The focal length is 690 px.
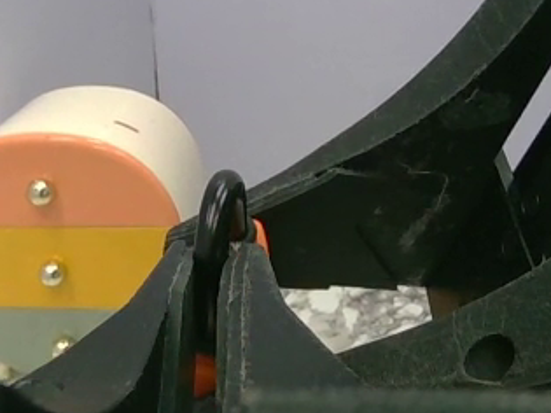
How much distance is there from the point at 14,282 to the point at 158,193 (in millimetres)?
160

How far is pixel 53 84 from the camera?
77.1 centimetres

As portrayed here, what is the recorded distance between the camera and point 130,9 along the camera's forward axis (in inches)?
33.84

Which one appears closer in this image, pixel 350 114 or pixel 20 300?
pixel 20 300

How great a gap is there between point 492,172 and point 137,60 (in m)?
0.786

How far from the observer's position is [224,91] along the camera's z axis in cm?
90.1

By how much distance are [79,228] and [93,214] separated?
0.060 ft

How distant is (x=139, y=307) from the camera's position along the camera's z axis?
0.105 metres

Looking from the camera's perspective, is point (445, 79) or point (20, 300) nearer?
point (445, 79)

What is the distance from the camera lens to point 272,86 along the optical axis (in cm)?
86.3

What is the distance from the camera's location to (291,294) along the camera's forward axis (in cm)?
71.5

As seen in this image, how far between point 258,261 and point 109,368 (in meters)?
0.053

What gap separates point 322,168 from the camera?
16.7 centimetres

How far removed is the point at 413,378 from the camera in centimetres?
12.7

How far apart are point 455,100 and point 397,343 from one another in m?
0.056

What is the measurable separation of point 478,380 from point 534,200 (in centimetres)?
5.6

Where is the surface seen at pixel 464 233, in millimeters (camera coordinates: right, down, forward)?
(50, 7, 184)

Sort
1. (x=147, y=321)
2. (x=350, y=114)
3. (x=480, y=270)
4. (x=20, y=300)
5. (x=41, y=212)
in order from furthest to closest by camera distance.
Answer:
(x=350, y=114), (x=20, y=300), (x=41, y=212), (x=480, y=270), (x=147, y=321)

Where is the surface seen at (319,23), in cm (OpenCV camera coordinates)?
(5.1, -21.5, 79.8)

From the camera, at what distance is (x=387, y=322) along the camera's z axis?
68.1 centimetres

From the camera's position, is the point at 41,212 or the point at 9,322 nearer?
the point at 41,212

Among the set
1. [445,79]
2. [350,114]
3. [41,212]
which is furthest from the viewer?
[350,114]

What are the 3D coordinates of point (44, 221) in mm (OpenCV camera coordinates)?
(-194, 12, 569)
